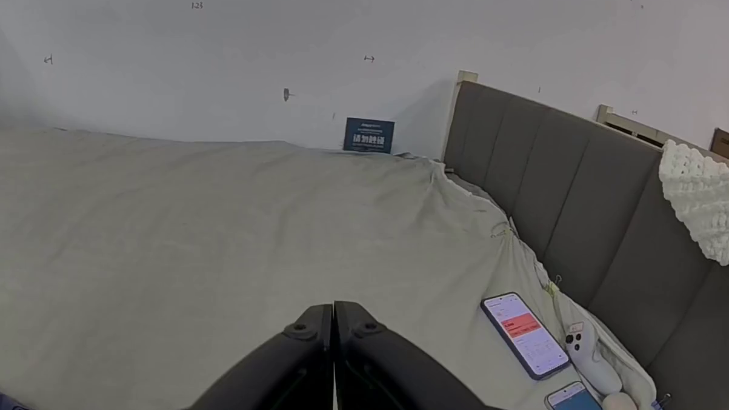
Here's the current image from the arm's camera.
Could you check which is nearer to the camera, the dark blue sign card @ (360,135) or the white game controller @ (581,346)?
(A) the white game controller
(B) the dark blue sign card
(A)
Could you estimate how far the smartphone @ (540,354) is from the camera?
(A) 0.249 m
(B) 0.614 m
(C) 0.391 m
(C)
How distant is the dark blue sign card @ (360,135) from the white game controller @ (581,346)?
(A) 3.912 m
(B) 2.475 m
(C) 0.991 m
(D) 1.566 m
(C)
